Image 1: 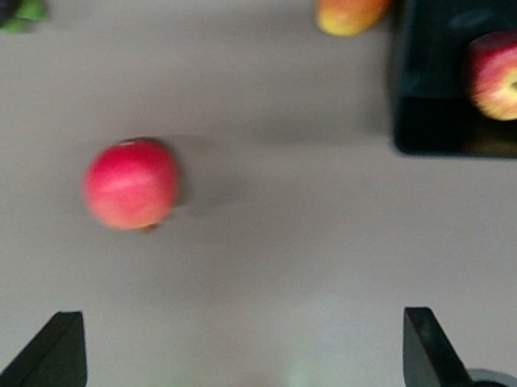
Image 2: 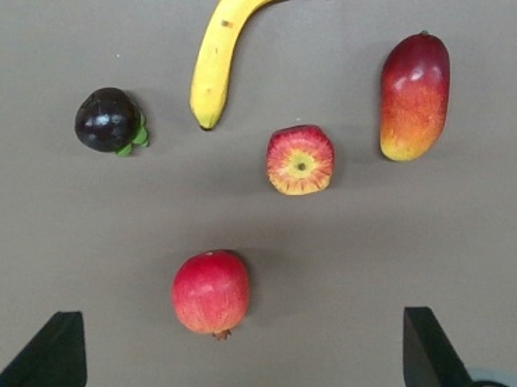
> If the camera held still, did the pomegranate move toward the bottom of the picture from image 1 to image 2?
yes
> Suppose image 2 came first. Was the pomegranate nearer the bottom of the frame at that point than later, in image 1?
yes
